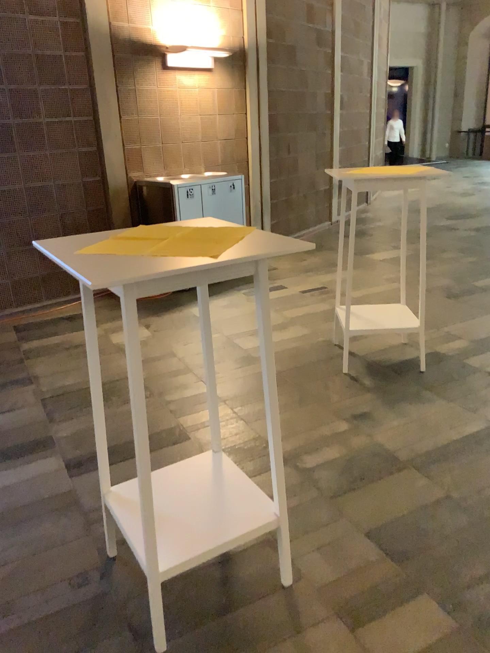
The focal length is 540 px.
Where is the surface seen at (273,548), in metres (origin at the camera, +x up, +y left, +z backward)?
(-0.84, -0.10, -2.03)

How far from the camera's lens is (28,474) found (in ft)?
8.30

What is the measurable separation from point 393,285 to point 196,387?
234 centimetres

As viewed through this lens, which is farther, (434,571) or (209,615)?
(434,571)

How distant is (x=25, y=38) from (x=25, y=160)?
0.96 m

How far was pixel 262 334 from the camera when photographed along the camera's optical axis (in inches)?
61.5

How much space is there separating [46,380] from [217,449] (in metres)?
1.84

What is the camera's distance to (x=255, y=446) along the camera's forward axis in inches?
106

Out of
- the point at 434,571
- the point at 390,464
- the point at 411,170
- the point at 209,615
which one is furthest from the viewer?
the point at 411,170

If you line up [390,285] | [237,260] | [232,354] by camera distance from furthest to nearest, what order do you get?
[390,285], [232,354], [237,260]

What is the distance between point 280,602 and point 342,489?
0.65m

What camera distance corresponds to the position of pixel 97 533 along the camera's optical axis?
213 cm

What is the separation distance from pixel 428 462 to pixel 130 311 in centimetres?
175

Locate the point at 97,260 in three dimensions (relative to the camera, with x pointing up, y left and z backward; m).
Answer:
(0.16, 0.36, -1.32)

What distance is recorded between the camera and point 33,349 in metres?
4.00

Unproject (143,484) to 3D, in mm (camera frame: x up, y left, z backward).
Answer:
(-422, 272, -1431)

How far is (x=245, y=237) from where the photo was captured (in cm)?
154

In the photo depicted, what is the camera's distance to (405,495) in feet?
7.45

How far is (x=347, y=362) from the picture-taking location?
136 inches

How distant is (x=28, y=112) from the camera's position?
448cm

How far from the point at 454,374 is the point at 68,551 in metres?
2.34

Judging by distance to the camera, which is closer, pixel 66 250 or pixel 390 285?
pixel 66 250

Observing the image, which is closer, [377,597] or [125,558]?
[377,597]
